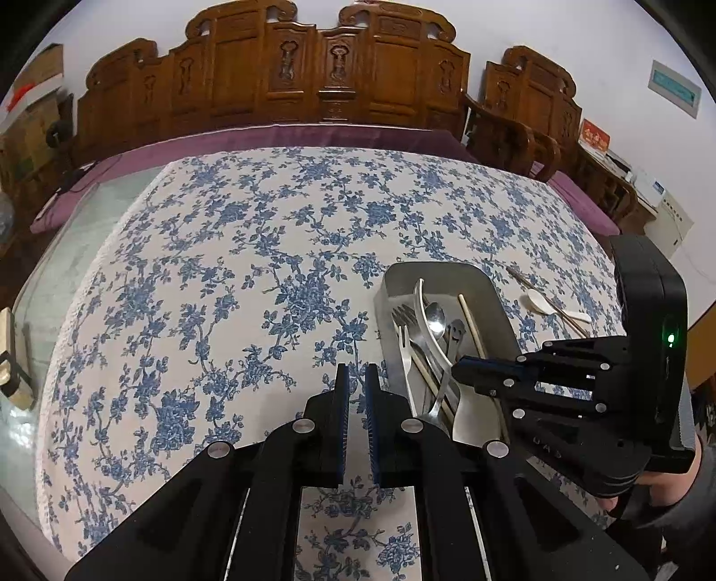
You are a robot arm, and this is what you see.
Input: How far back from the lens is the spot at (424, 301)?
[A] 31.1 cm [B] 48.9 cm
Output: A
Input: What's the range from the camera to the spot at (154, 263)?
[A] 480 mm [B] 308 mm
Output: B
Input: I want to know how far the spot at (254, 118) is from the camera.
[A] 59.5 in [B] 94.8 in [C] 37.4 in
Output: C
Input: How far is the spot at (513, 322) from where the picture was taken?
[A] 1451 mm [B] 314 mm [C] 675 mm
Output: B
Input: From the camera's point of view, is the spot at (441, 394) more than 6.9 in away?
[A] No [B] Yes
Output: B
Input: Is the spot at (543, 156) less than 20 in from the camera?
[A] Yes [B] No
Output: B
